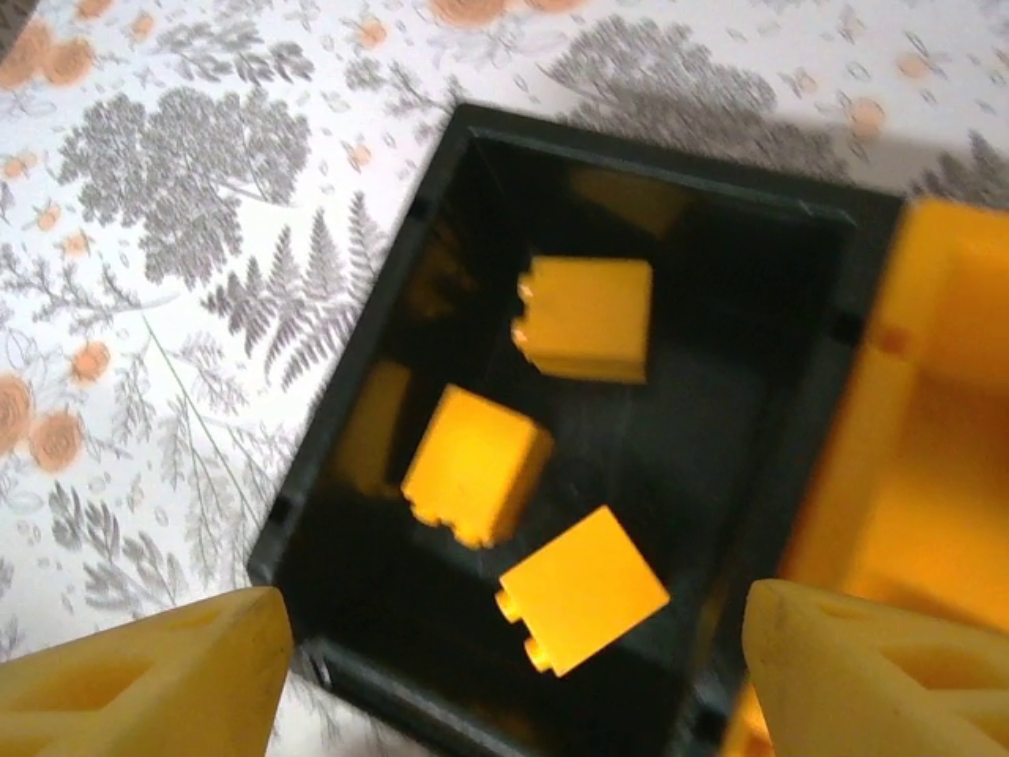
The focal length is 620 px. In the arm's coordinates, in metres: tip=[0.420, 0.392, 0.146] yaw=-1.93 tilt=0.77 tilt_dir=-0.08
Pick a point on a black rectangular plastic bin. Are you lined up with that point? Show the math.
Black rectangular plastic bin: at (631, 155)
Where the gripper would land if lowered straight down: (595, 587)
Offset right in the image ~ 0.022 m
Offset up in the image ~ 0.107 m
Image right, in the arm's axes = (cos(yaw), sin(yaw)) = (cos(-1.93), sin(-1.93)) = (-0.352, -0.936)
Image up, in the arm's axes = (-sin(yaw), cos(yaw)) = (0.936, -0.352)
Move = offset right * image right + offset up * image up = 0.022 * (-0.352, -0.936) + 0.107 * (0.936, -0.352) = (0.092, -0.058) m
Goal = tip + move = (0.420, 0.392) + (0.092, -0.058) = (0.512, 0.334) m
Distance to move = sqrt(0.092**2 + (-0.058)**2) = 0.109 m
Lined up (within 0.02 m)? 0.109 >= 0.02, so no
